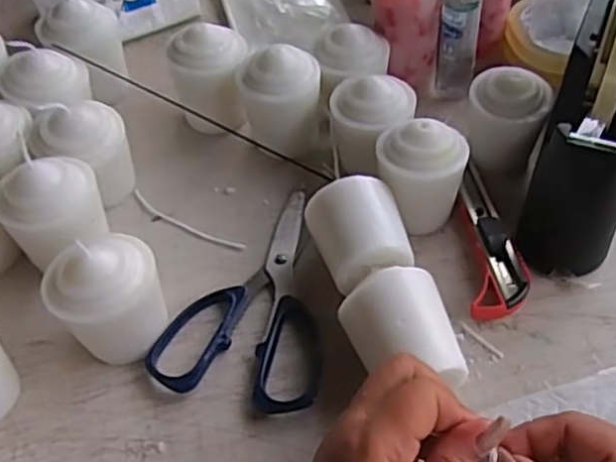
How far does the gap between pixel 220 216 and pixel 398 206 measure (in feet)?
0.421

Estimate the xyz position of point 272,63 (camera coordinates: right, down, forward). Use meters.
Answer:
(-0.023, -0.112, 0.456)

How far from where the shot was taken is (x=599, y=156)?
0.346 meters

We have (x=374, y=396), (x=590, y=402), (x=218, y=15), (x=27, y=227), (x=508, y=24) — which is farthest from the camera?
(x=218, y=15)

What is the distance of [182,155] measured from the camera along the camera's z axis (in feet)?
1.684

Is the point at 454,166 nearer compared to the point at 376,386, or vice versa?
the point at 376,386

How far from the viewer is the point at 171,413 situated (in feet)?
1.211

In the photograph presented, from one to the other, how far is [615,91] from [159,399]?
0.315 metres

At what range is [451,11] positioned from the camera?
48.3 cm

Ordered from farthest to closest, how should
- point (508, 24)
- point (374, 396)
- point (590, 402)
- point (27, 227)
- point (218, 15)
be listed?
point (218, 15), point (508, 24), point (27, 227), point (590, 402), point (374, 396)

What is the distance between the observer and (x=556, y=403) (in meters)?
0.351

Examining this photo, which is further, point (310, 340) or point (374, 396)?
point (310, 340)

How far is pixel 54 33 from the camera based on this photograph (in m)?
0.513

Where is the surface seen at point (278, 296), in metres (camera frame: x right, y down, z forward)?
(-0.017, 0.041, 0.407)

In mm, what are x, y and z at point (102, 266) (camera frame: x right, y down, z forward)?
(-104, 19, 352)

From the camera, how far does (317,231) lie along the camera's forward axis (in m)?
0.404

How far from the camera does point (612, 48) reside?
1.199 ft

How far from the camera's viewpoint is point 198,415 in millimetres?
367

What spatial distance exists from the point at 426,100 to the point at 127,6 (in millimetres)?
264

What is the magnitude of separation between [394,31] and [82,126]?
0.741ft

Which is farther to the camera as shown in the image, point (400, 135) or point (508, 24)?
point (508, 24)

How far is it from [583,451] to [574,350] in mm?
121

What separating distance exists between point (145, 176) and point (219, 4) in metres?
0.214
